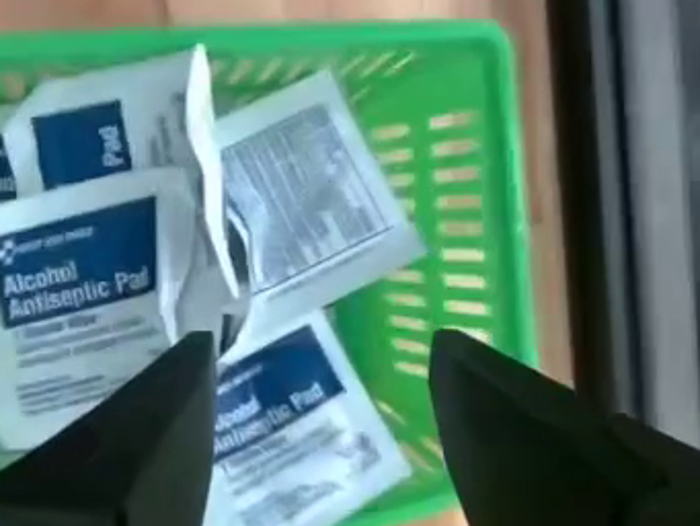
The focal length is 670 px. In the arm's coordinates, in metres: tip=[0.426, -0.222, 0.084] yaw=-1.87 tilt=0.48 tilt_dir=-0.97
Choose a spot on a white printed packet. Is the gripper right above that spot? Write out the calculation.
White printed packet: at (308, 455)
Where the gripper would land: (277, 346)
Gap right in the picture ≈ 0.006 m
Gap up in the picture ≈ -0.023 m
Picture right, in the arm's axes = (cos(yaw), sin(yaw)) = (cos(-1.87), sin(-1.87)) = (-0.295, -0.956)
Picture up, in the arm's axes = (-sin(yaw), cos(yaw)) = (0.956, -0.295)
Move = gap right × picture right + gap up × picture up = 0.006 × (-0.295, -0.956) + (-0.023) × (0.956, -0.295) = (-0.024, 0.001) m
New position = tip + move = (0.426, -0.222) + (-0.024, 0.001) = (0.402, -0.221) m
Length of the move = √((-0.024)² + 0.001²) = 0.024 m
Lined up (within 0.02 m)? 0.024 ≥ 0.02, so no
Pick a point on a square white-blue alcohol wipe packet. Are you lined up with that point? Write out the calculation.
Square white-blue alcohol wipe packet: at (70, 257)
Where the gripper would land: (277, 346)
Gap right in the picture ≈ -0.043 m
Gap up in the picture ≈ 0.019 m
Picture right, in the arm's axes = (cos(yaw), sin(yaw)) = (cos(-1.87), sin(-1.87)) = (-0.295, -0.956)
Picture up, in the arm's axes = (-sin(yaw), cos(yaw)) = (0.956, -0.295)
Move = gap right × picture right + gap up × picture up = -0.043 × (-0.295, -0.956) + 0.019 × (0.956, -0.295) = (0.031, 0.036) m
New position = tip + move = (0.426, -0.222) + (0.031, 0.036) = (0.457, -0.186) m
Length of the move = √(0.031² + 0.036²) = 0.048 m
Lined up (within 0.02 m)? 0.048 ≥ 0.02, so no
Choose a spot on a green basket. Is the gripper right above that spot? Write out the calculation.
Green basket: at (428, 74)
Where the gripper would land: (277, 346)
Gap right in the picture ≈ 0.045 m
Gap up in the picture ≈ 0.066 m
Picture right, in the arm's axes = (cos(yaw), sin(yaw)) = (cos(-1.87), sin(-1.87)) = (-0.295, -0.956)
Picture up, in the arm's axes = (-sin(yaw), cos(yaw)) = (0.956, -0.295)
Move = gap right × picture right + gap up × picture up = 0.045 × (-0.295, -0.956) + 0.066 × (0.956, -0.295) = (0.050, -0.062) m
New position = tip + move = (0.426, -0.222) + (0.050, -0.062) = (0.476, -0.284) m
Length of the move = √(0.050² + (-0.062)²) = 0.080 m
Lined up (within 0.02 m)? 0.080 ≥ 0.02, so no
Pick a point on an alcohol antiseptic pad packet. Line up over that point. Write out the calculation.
Alcohol antiseptic pad packet: at (331, 233)
Where the gripper would land: (277, 346)
Gap right in the picture ≈ 0.013 m
Gap up in the picture ≈ 0.025 m
Picture right, in the arm's axes = (cos(yaw), sin(yaw)) = (cos(-1.87), sin(-1.87)) = (-0.295, -0.956)
Picture up, in the arm's axes = (-sin(yaw), cos(yaw)) = (0.956, -0.295)
Move = gap right × picture right + gap up × picture up = 0.013 × (-0.295, -0.956) + 0.025 × (0.956, -0.295) = (0.020, -0.020) m
New position = tip + move = (0.426, -0.222) + (0.020, -0.020) = (0.446, -0.242) m
Length of the move = √(0.020² + (-0.020)²) = 0.028 m
Lined up to begin with (within 0.02 m)? 0.028 ≥ 0.02, so no
